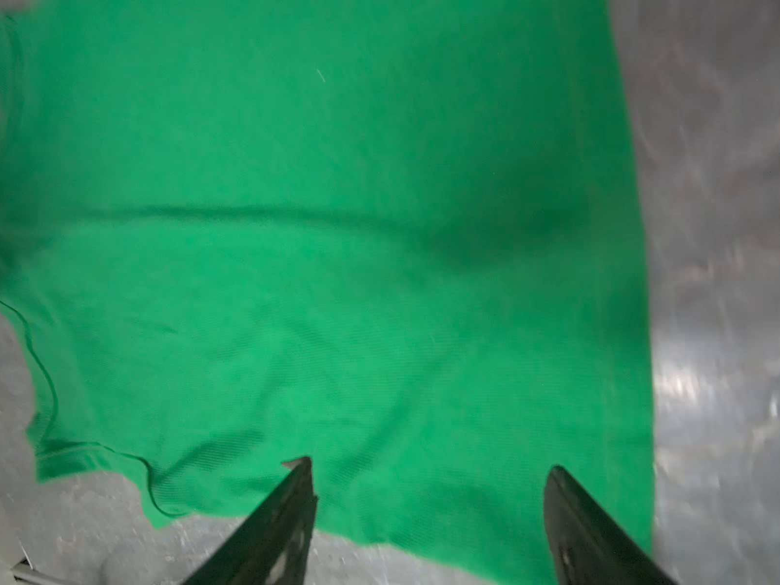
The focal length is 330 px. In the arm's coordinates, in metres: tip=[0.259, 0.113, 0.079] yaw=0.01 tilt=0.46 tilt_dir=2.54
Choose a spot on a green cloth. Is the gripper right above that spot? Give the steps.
Green cloth: at (312, 230)
Going straight down, the gripper lands at: (483, 375)
Offset right in the image ≈ -0.090 m
Offset up in the image ≈ 0.063 m
Image right, in the arm's axes = (cos(yaw), sin(yaw)) = (cos(0.01), sin(0.01)) = (1.000, 0.010)
Image up, in the arm's axes = (-sin(yaw), cos(yaw)) = (-0.010, 1.000)
Move = offset right × image right + offset up × image up = -0.090 × (1.000, 0.010) + 0.063 × (-0.010, 1.000) = (-0.091, 0.062) m
Target = tip + move = (0.259, 0.113) + (-0.091, 0.062) = (0.168, 0.175) m
Length of the move = √((-0.091)² + 0.062²) = 0.110 m
Lined up (within 0.02 m)? 0.110 ≥ 0.02, so no
